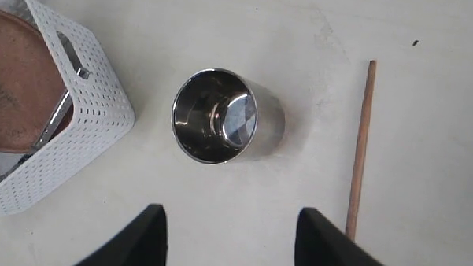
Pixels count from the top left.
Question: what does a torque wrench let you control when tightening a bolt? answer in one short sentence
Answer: it lets you control how much twisting force goes into the bolt.

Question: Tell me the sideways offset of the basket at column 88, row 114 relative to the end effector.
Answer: left 11.3 cm

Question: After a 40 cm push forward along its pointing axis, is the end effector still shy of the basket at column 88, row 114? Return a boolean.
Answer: false

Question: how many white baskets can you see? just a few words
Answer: just one

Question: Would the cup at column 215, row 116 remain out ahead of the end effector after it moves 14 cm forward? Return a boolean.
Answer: true

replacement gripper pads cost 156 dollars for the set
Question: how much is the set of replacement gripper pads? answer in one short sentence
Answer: the set costs 156 dollars.

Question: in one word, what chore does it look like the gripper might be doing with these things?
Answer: tidying

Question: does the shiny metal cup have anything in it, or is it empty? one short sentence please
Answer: the metal cup looks empty.

